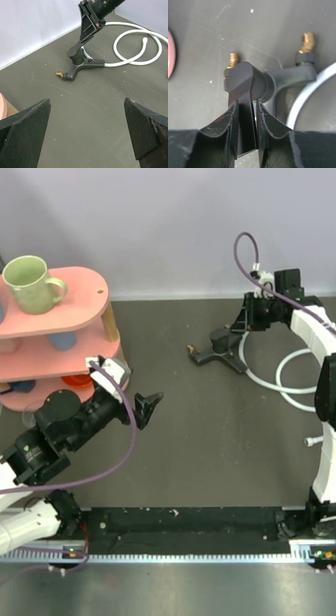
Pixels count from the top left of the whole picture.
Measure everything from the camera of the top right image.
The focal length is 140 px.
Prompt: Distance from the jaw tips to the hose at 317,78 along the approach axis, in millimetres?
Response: 63 mm

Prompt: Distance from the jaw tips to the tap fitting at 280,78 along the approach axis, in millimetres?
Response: 52 mm

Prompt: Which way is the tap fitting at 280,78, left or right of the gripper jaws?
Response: right

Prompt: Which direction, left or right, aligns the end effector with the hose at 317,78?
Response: right

